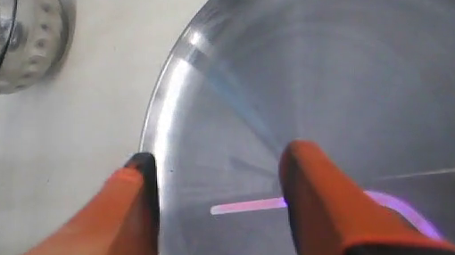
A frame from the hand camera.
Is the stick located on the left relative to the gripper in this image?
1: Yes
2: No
2
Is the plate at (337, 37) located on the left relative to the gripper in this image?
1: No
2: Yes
1
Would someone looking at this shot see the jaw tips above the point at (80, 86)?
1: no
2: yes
1
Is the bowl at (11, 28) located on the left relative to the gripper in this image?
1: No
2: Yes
2
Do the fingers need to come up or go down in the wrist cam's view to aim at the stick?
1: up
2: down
2
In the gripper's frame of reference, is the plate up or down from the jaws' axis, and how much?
Up: 0.5cm.
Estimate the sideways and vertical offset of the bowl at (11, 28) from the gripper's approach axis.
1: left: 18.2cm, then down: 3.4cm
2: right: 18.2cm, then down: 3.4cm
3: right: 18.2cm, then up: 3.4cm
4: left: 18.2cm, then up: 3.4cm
1
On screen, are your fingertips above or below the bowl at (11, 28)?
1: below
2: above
1
